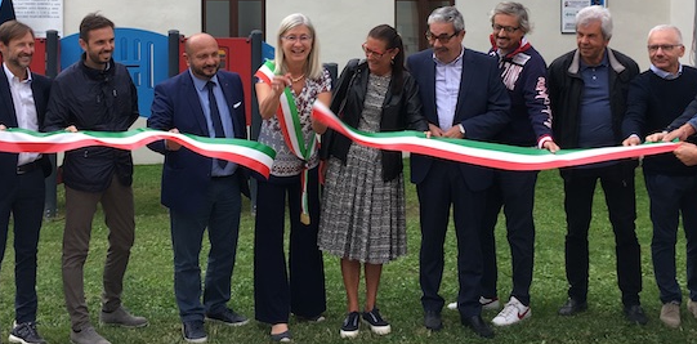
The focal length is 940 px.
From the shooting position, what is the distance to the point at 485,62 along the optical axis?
5874 mm

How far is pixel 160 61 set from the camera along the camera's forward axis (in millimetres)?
11786

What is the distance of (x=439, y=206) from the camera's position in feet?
19.6

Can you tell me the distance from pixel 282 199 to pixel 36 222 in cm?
152

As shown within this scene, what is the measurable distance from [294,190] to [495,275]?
1.69m

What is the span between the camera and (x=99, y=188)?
18.5 feet

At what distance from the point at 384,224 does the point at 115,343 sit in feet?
6.02

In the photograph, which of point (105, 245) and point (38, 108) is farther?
point (105, 245)

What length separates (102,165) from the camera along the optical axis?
5.61 m

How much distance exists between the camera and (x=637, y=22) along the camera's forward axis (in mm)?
16712

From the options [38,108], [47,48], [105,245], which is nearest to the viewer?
[38,108]

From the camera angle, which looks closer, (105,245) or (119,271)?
(119,271)

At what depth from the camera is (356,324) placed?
5.94 meters

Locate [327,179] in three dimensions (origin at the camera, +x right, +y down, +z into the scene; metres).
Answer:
(-0.13, 0.05, 5.88)

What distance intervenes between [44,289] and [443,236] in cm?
329

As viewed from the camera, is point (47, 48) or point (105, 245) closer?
point (105, 245)

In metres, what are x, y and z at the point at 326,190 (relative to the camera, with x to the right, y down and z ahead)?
(-0.14, 0.11, 5.88)

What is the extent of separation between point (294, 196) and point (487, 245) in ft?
4.95

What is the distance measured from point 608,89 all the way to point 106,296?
3575 mm

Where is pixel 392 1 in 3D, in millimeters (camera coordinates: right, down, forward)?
(751, -2932, 16192)

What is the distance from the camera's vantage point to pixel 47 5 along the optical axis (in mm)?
15352

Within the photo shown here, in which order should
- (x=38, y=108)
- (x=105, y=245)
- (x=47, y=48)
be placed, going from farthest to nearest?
(x=47, y=48), (x=105, y=245), (x=38, y=108)

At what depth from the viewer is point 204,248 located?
8962 mm
